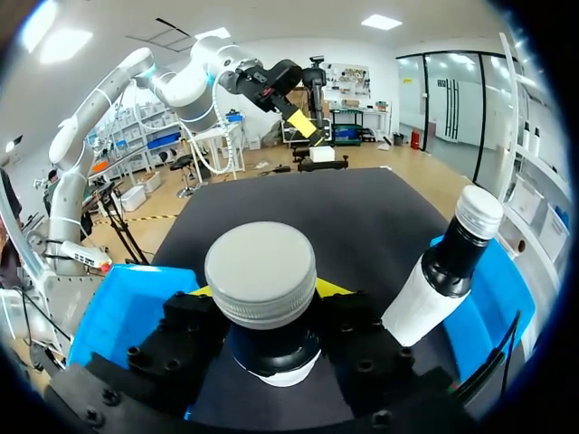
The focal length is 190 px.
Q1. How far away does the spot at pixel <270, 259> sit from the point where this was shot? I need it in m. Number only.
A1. 0.07

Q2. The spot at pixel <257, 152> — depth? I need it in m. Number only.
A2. 3.53

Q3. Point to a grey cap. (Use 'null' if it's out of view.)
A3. <261, 274>

